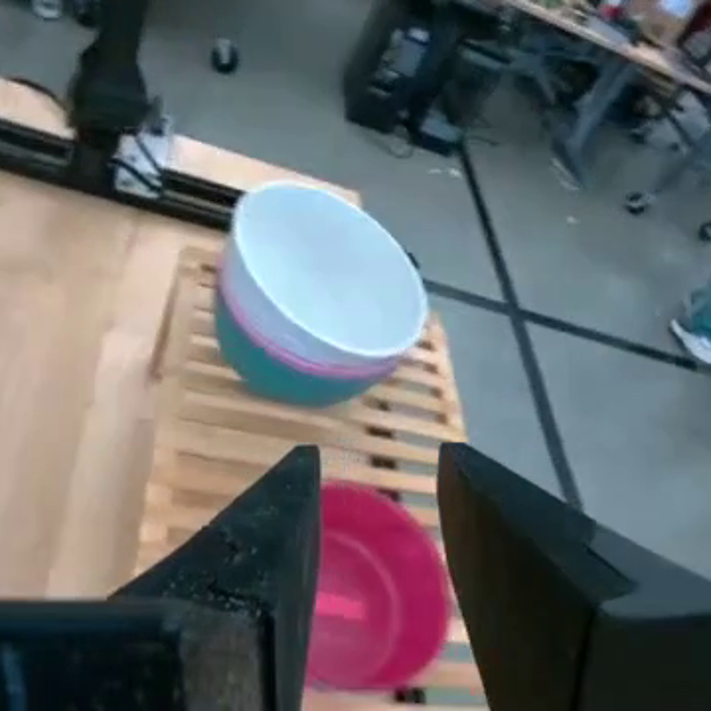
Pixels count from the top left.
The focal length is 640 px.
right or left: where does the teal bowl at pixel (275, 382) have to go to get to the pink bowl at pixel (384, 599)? right
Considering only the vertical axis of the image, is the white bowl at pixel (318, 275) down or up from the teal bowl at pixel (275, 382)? up
